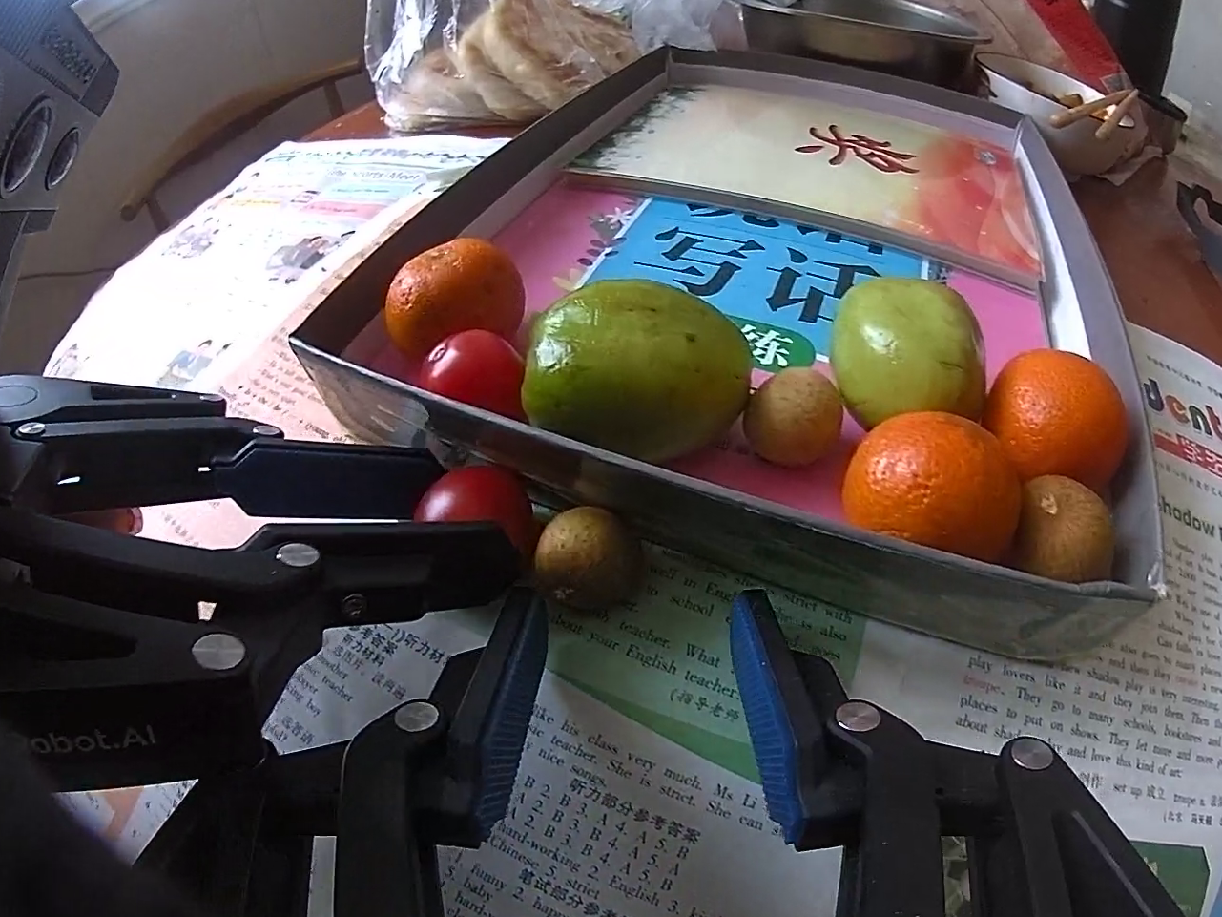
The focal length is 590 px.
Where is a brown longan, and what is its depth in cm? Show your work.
Location: (585, 555)
Endpoints: (534, 551), (644, 568)
Apparent span = sqrt((644 - 534)^2 + (568 - 551)^2) = 111 px
Actual span ≈ 2.4 cm
Depth = focal length * actual span / apparent span = 590 * 2.4 / 111 = 12.8 cm
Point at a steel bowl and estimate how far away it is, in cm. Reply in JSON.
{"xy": [857, 23], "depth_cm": 25.0}
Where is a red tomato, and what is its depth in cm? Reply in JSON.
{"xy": [471, 369], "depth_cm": 13.5}
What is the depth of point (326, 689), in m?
0.122
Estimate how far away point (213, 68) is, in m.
0.628
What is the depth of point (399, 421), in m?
0.142
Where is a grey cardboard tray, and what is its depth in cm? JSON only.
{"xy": [751, 511], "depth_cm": 10.4}
